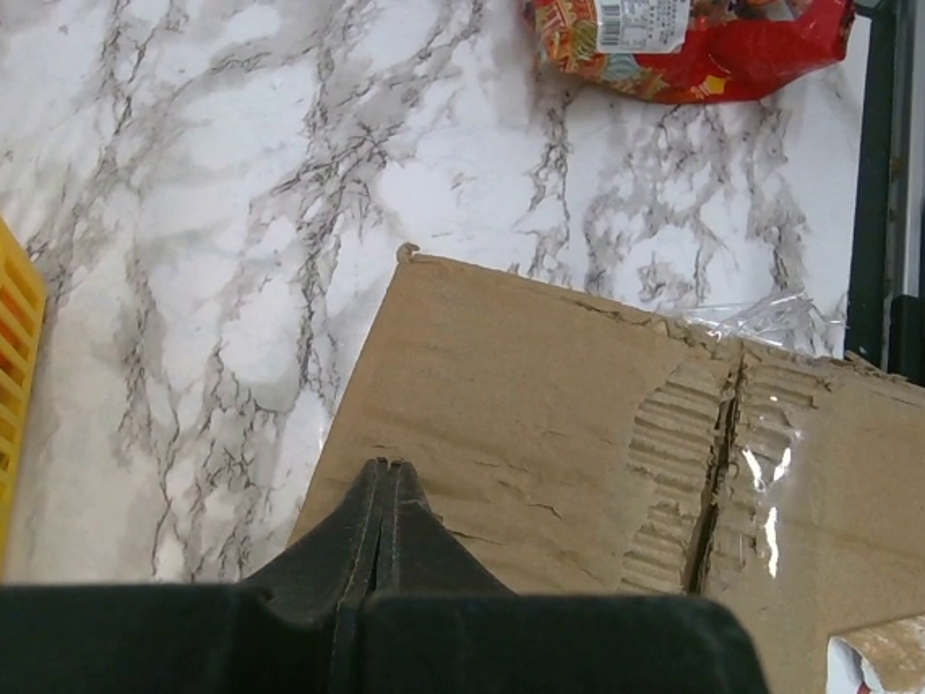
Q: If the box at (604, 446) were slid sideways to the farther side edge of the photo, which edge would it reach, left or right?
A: Left
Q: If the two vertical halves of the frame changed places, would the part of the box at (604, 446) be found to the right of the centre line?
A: No
